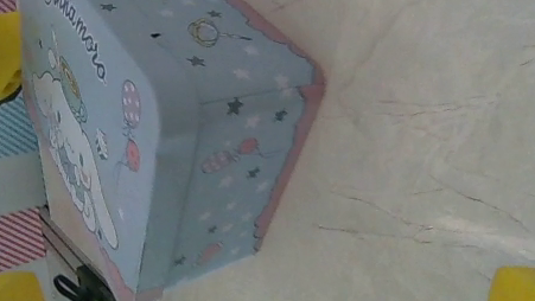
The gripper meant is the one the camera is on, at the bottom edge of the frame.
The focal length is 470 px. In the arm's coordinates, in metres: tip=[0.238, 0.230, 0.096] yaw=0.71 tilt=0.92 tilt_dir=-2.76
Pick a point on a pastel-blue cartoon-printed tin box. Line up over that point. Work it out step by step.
Pastel-blue cartoon-printed tin box: pixel (173, 103)
Spot straight below the gripper: (481, 192)
Gap right in the image ≈ -0.069 m
Gap up in the image ≈ 0.027 m
Image right, in the arm's axes = (cos(yaw), sin(yaw)) = (cos(0.71), sin(0.71)) = (0.758, 0.652)
Image up, in the arm's axes = (-sin(yaw), cos(yaw)) = (-0.652, 0.758)
Move = gap right * image right + gap up * image up = -0.069 * (0.758, 0.652) + 0.027 * (-0.652, 0.758) = (-0.070, -0.025) m
Target = tip + move = (0.238, 0.230) + (-0.070, -0.025) = (0.168, 0.205) m
Length of the move = sqrt((-0.070)^2 + (-0.025)^2) = 0.074 m
Lined up before moving (within 0.02 m)? 0.074 >= 0.02, so no
